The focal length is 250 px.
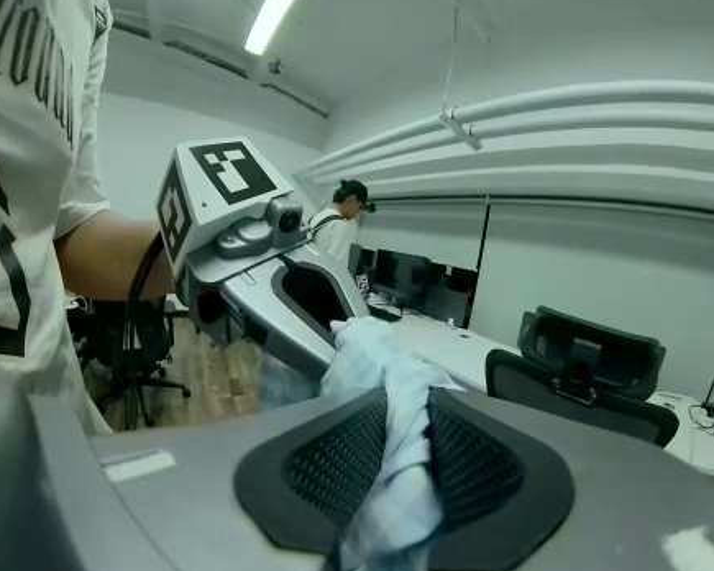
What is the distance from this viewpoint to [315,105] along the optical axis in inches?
126.54

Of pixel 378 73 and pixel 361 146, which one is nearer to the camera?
pixel 361 146

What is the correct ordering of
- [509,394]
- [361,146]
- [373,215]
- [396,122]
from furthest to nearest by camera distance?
1. [373,215]
2. [396,122]
3. [361,146]
4. [509,394]

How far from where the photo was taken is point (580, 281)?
1.138 metres

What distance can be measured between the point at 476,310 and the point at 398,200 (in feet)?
4.678

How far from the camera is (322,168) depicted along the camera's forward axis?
265.1 centimetres

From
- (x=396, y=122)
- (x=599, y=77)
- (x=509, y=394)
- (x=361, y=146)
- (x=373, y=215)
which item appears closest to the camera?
(x=509, y=394)

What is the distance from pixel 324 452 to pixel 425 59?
289.9 cm

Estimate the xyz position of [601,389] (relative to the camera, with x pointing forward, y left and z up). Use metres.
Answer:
(0.345, -0.498, -0.236)

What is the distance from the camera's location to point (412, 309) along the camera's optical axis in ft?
6.424

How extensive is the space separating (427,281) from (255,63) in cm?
334.3

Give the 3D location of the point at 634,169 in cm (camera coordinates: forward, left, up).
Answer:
(71.4, -142.7, 61.6)

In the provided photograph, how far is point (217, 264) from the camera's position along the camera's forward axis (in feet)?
0.486

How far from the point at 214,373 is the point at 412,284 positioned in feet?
5.998

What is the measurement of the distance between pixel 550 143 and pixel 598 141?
27.9 centimetres

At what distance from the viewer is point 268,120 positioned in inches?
117.75

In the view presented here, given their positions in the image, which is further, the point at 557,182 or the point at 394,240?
the point at 394,240

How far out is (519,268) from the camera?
4.849ft

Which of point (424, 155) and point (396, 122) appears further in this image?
point (396, 122)

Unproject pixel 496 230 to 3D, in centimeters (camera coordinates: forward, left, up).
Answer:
(162.2, -102.8, 41.2)

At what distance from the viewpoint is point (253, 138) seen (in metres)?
2.947

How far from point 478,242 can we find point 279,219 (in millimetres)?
1893

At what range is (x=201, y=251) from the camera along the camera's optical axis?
0.148m
